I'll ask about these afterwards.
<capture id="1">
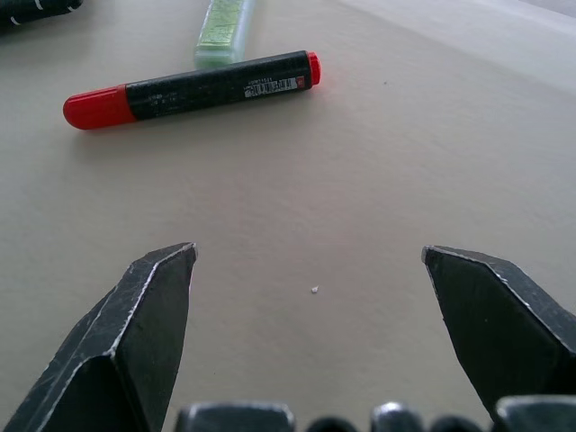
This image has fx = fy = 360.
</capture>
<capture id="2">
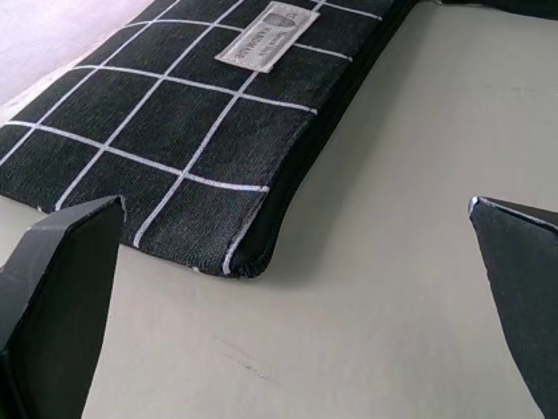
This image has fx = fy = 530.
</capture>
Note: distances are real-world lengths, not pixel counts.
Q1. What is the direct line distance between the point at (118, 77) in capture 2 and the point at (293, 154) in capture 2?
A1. 90 mm

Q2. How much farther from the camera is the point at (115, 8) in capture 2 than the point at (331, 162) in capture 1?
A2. 138 mm

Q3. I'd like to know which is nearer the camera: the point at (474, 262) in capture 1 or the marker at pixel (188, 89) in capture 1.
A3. the point at (474, 262) in capture 1

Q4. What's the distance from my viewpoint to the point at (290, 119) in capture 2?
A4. 192 mm

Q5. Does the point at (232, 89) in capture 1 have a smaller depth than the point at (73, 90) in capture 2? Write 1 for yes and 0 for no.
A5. 1

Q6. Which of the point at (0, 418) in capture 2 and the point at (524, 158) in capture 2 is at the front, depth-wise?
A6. the point at (0, 418) in capture 2

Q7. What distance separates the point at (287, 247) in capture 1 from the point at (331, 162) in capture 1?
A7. 49 mm

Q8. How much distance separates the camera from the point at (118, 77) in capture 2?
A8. 218 mm

